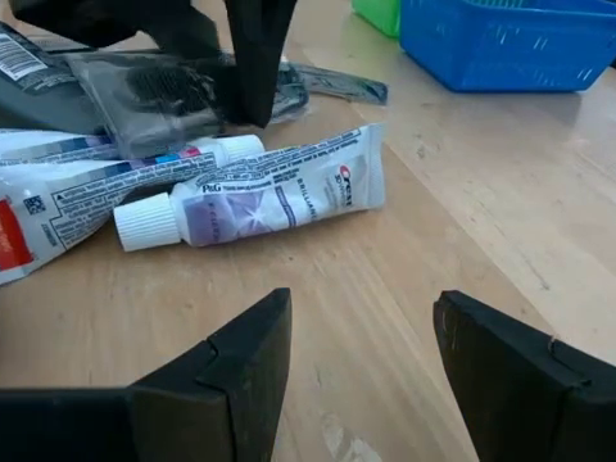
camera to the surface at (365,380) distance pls 0.117 m.
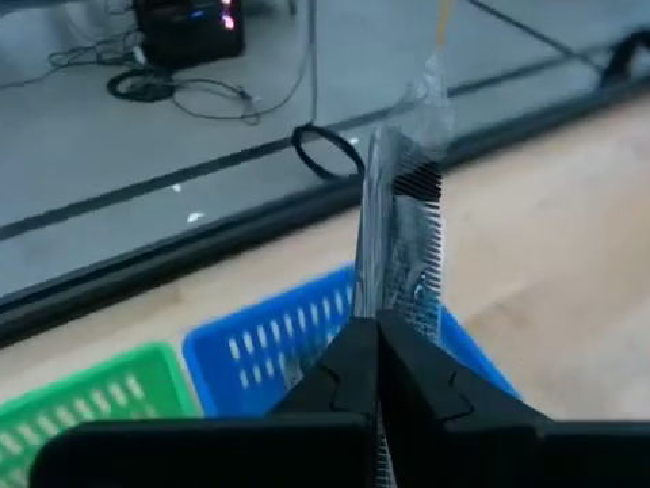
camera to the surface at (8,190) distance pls 1.331 m.
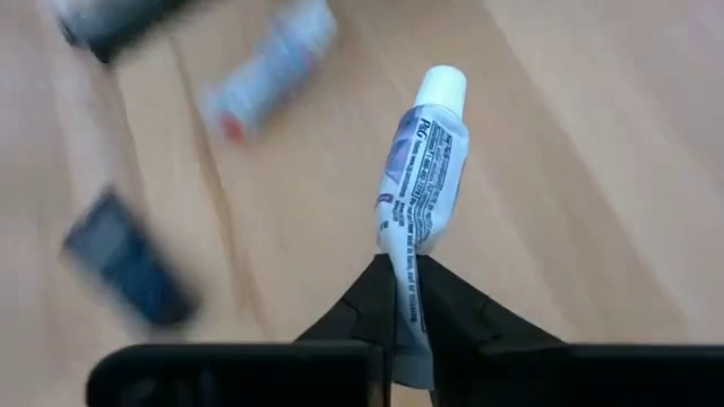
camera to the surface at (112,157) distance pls 0.223 m.
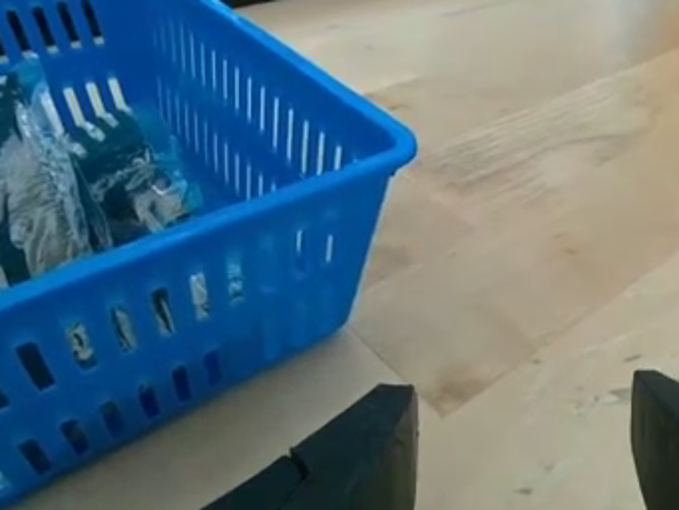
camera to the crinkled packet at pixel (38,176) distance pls 0.187 m.
